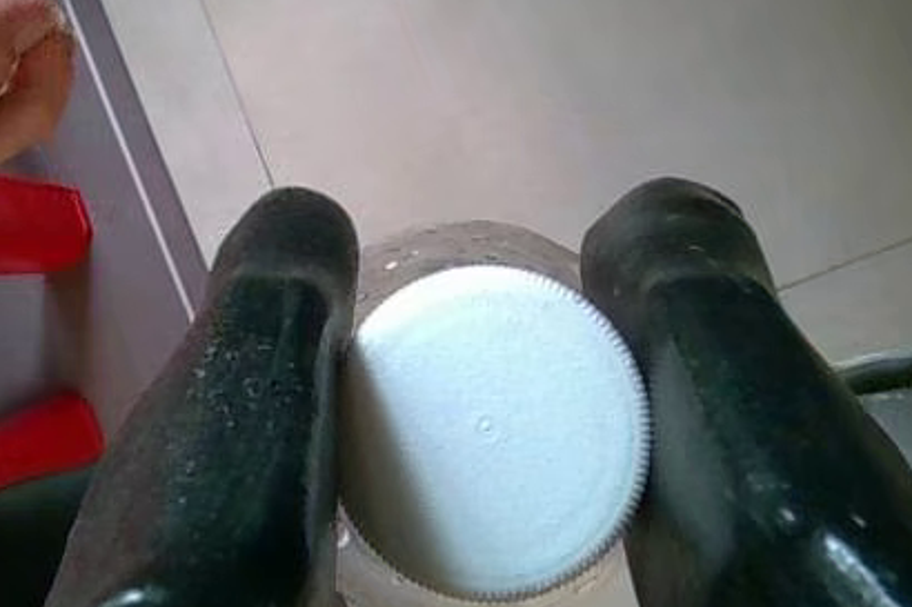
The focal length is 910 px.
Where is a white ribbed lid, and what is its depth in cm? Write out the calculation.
Pixel: (492, 390)
Endpoints: (494, 267), (494, 596)
Size in the image = 596 - 267 = 329 px
Physical size: about 2.6 cm
Distance = focal length * physical size / size in the image = 910 * 2.6 / 329 = 7.2 cm
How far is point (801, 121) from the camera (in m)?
0.60
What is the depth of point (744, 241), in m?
0.09
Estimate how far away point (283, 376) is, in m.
0.07
